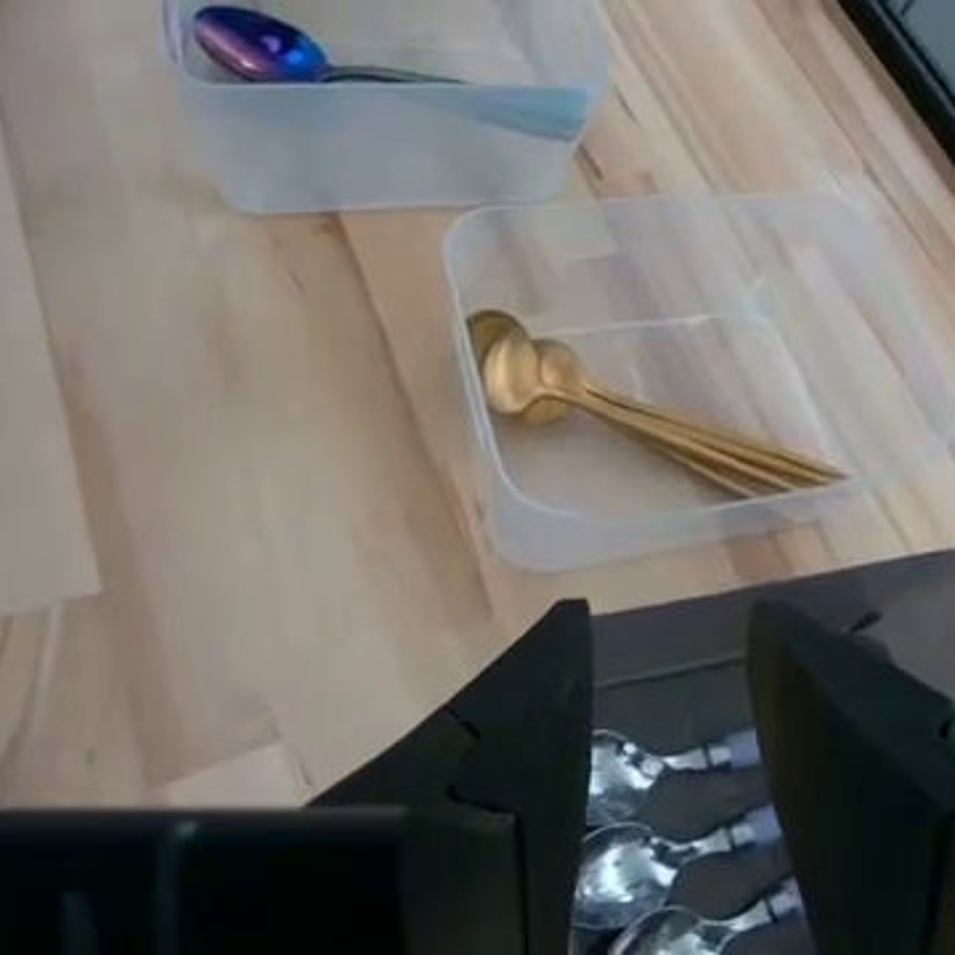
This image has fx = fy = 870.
In pixel coordinates with the origin at the top-left and y increasing downward, which has the smaller y value: the iridescent spoon at pixel (263, 49) or the silver spoon at pixel (635, 860)?
Options: the iridescent spoon | the silver spoon
Answer: the iridescent spoon
Which way should a virtual pan shift the view, left or right, so that the iridescent spoon at pixel (263, 49) drifts toward the centre?
Options: right | left
Answer: left
When pixel columns are numbered from the right, which object has the smaller column index, the iridescent spoon at pixel (263, 49) or the silver spoon at pixel (635, 860)?
Options: the iridescent spoon | the silver spoon
Answer: the silver spoon
